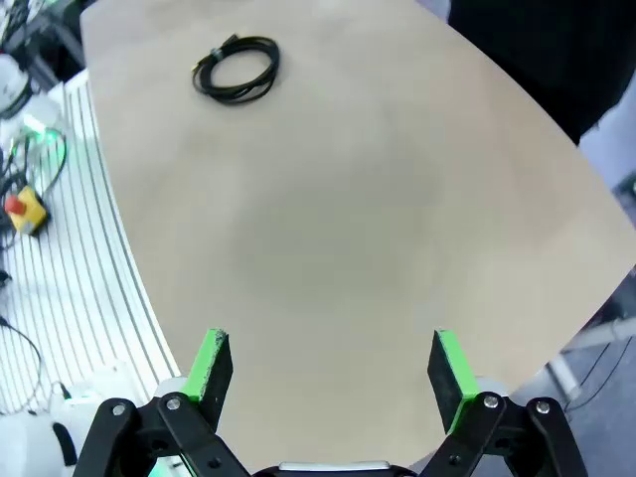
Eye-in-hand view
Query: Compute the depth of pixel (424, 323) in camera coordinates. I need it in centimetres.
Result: Roughly 36.1 cm.
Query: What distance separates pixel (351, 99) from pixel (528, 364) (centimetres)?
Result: Roughly 39.9 cm.
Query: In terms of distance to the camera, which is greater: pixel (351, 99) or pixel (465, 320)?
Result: Pixel (351, 99).
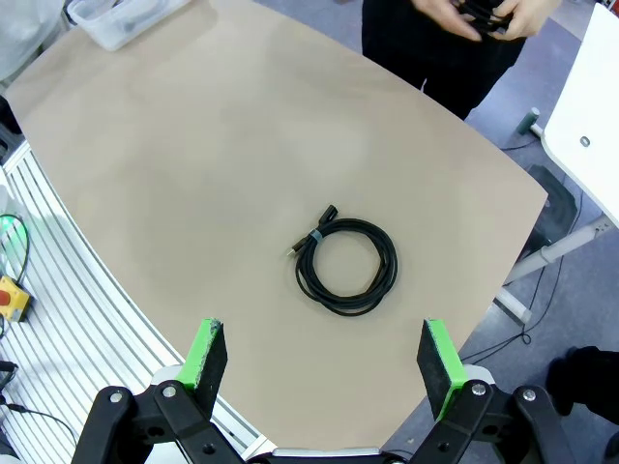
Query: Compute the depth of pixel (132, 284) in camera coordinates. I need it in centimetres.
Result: Roughly 47.8 cm.
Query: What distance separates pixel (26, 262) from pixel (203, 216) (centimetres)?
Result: Roughly 53.6 cm.
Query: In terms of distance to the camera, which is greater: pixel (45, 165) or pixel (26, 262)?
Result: Pixel (26, 262).
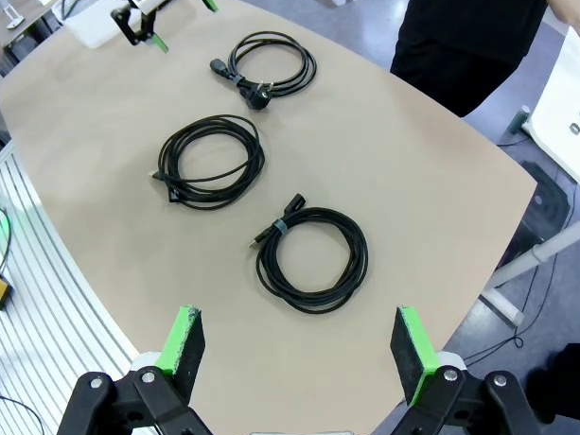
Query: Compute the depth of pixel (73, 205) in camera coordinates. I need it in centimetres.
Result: Roughly 49.2 cm.
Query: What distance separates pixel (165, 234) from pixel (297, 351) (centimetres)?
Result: Roughly 24.1 cm.
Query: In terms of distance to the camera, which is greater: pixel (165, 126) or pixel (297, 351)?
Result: Pixel (165, 126).
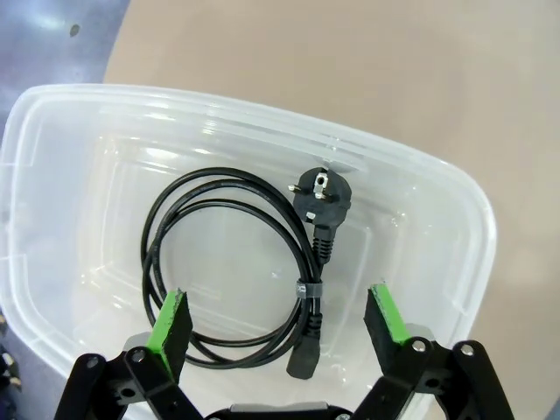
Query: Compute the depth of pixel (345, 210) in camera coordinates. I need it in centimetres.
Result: Roughly 20.5 cm.
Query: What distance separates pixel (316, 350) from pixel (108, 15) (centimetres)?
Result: Roughly 178.0 cm.
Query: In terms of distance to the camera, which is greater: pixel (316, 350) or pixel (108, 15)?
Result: Pixel (108, 15).
